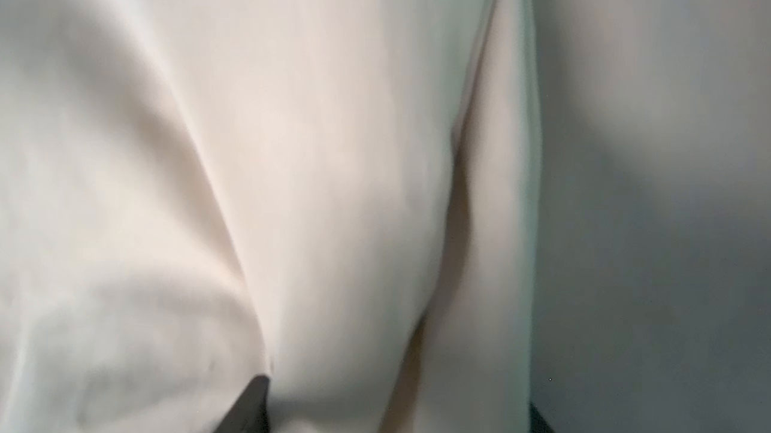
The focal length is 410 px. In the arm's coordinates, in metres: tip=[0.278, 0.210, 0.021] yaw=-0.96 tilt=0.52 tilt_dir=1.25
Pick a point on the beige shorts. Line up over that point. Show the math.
Beige shorts: at (162, 37)
Where the gripper would land: (367, 389)
Offset right in the image ≈ -0.036 m
Offset up in the image ≈ 0.074 m
Image right, in the arm's axes = (cos(yaw), sin(yaw)) = (cos(-0.96), sin(-0.96)) = (0.574, -0.819)
Image up, in the arm's axes = (-sin(yaw), cos(yaw)) = (0.819, 0.574)
Move = offset right × image right + offset up × image up = -0.036 × (0.574, -0.819) + 0.074 × (0.819, 0.574) = (0.040, 0.072) m
New position = tip + move = (0.278, 0.210) + (0.040, 0.072) = (0.318, 0.282) m
Length of the move = √(0.040² + 0.072²) = 0.082 m
Lined up to begin with (within 0.02 m)? 0.082 ≥ 0.02, so no
